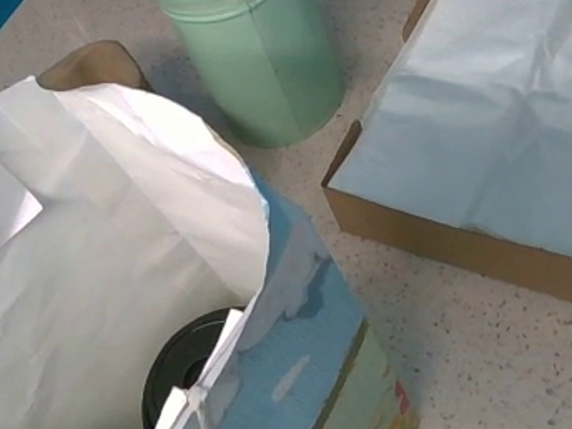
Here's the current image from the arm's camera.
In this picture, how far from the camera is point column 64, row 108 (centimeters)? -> 24 cm.
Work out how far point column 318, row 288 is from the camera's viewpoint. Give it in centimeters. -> Depth: 23 cm.
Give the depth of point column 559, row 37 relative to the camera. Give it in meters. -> Approximately 0.45 m.
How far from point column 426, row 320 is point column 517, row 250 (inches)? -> Around 3 in.
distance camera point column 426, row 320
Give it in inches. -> Looks like 17 in.
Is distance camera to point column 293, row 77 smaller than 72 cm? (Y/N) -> Y
